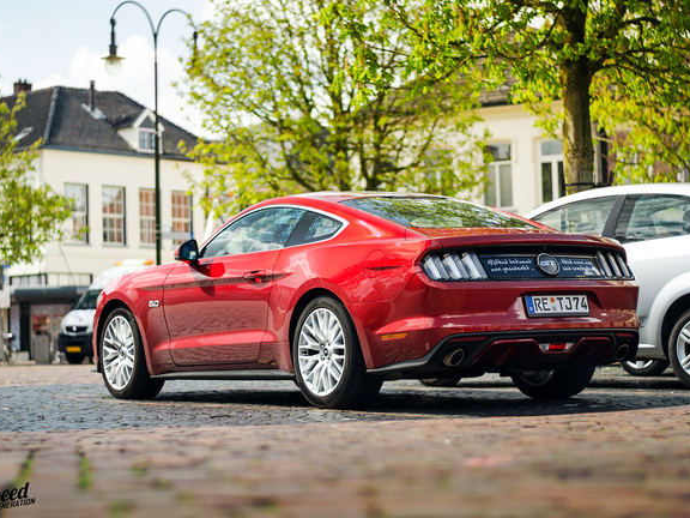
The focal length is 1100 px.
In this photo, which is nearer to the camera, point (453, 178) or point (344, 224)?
point (344, 224)

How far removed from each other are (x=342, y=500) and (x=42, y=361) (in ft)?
106

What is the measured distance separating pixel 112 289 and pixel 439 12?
638 cm

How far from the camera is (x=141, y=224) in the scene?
52.5 meters

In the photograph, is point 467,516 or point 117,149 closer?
point 467,516

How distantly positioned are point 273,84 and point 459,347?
59.9 ft

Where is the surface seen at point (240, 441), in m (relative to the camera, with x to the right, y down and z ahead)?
(-0.45, 0.79, 4.74)

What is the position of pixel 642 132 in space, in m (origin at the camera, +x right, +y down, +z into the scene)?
(5.15, -2.19, 19.05)

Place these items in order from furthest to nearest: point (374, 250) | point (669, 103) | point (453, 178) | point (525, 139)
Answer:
point (525, 139) → point (453, 178) → point (669, 103) → point (374, 250)

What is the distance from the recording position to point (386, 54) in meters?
24.2

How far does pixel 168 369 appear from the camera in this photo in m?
8.98

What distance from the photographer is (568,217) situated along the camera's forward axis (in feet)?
34.0

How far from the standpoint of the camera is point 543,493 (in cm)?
313

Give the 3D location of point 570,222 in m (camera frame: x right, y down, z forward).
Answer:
(2.12, -0.34, 10.32)

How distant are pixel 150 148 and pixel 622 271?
4762 cm

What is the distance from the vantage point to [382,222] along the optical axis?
7.24 m

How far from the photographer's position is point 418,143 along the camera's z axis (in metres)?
27.7

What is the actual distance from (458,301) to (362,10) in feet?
29.4

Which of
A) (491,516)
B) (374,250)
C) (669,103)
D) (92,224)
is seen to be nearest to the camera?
(491,516)

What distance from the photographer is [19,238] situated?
3459 cm

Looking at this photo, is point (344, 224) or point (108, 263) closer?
point (344, 224)

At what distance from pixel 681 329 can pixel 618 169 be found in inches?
430

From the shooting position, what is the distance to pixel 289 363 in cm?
767
